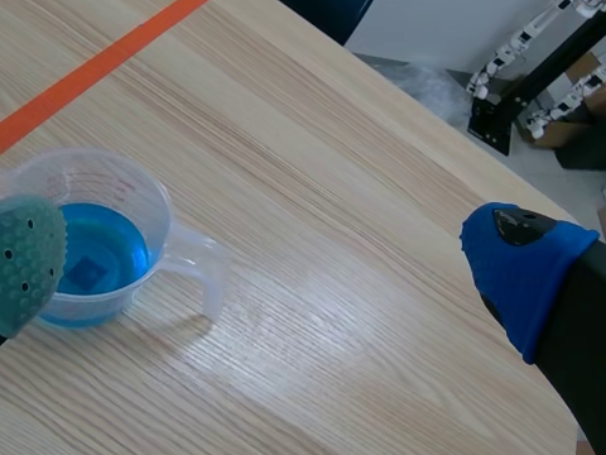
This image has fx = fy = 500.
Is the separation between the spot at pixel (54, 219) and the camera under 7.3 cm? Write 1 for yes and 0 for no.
0
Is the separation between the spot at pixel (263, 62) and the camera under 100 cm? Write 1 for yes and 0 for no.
1
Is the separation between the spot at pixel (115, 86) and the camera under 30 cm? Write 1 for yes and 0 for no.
0
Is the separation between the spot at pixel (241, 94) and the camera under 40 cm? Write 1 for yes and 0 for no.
0
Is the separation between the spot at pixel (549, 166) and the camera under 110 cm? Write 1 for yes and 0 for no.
0
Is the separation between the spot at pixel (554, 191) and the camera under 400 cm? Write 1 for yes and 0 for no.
1
